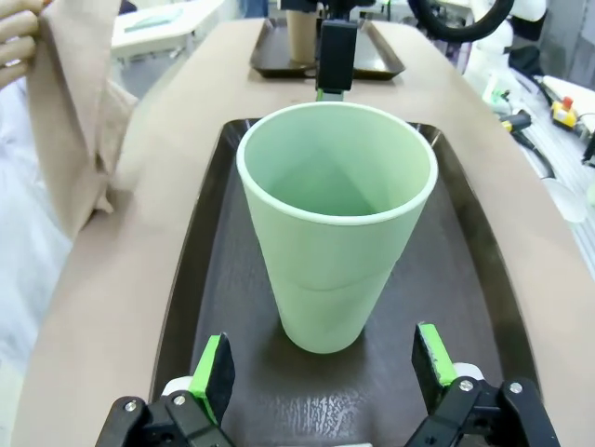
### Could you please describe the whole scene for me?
A pale green cup stands on a dark tray, with black and green gripper fingers reaching in from the bottom of the view. The tray rests on a tan surface, and another dark tray with a tan cup on it sits further back. A hand is partly visible at the upper left, and there is assorted equipment on the right.

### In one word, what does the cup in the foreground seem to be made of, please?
Plastic

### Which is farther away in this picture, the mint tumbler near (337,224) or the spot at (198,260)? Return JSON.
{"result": "spot at (198,260)"}

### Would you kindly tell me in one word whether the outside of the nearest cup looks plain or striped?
Plain

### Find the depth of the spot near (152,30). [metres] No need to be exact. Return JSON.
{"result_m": 0.96}

